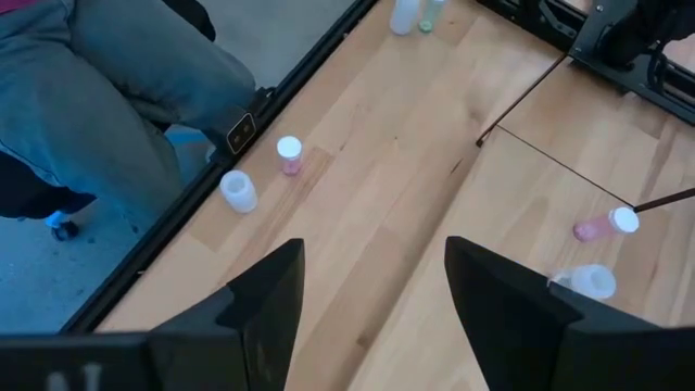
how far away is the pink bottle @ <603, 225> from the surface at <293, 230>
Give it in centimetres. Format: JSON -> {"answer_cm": 34.2}
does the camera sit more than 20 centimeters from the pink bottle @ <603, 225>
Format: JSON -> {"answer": true}
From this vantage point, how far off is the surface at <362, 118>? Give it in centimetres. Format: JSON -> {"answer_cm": 48.0}
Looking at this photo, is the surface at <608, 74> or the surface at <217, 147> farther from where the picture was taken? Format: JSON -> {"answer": "surface at <608, 74>"}
